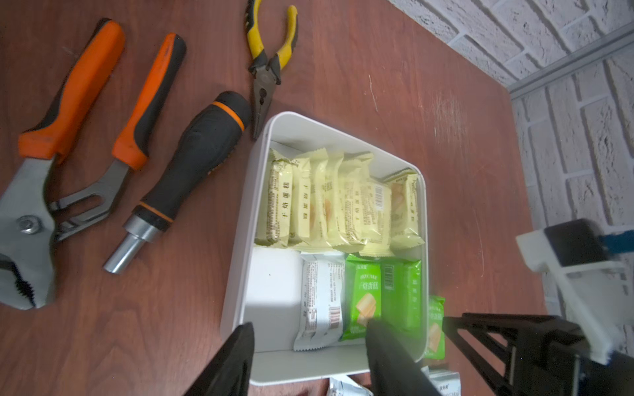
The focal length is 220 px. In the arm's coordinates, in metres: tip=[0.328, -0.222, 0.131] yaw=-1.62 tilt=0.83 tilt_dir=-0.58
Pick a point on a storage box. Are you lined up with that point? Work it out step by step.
Storage box: pixel (242, 274)
Spot straight below the gripper: (248, 290)
Offset right in the picture ≈ -0.018 m
Offset up in the picture ≈ 0.017 m
Picture right, in the arm's axes = (cos(yaw), sin(yaw)) = (cos(-1.62), sin(-1.62)) = (-0.049, -0.999)
Picture up, in the arm's axes = (-sin(yaw), cos(yaw)) = (0.999, -0.049)
Move = offset right · picture right + offset up · picture up = -0.018 · (-0.049, -0.999) + 0.017 · (0.999, -0.049) = (0.018, 0.017) m
New position = tip + move = (0.328, -0.222) + (0.018, 0.017) = (0.346, -0.205) m
Distance to move = √(0.018² + 0.017²) = 0.025 m
Lined up (within 0.02 m)? 0.025 ≥ 0.02, so no
